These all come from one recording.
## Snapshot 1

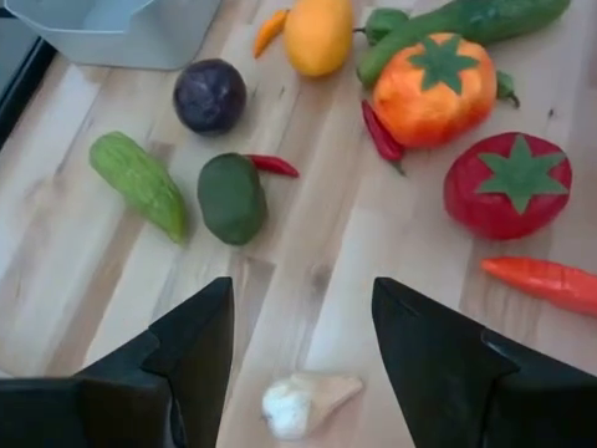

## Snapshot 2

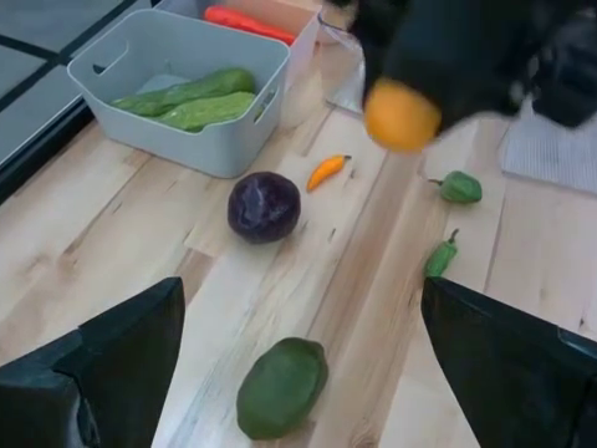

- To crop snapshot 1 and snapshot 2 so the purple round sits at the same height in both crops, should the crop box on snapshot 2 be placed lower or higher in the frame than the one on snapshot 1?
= lower
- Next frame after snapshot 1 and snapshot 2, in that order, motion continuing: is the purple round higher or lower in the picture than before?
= lower
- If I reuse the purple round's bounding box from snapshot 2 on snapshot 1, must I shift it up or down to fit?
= up
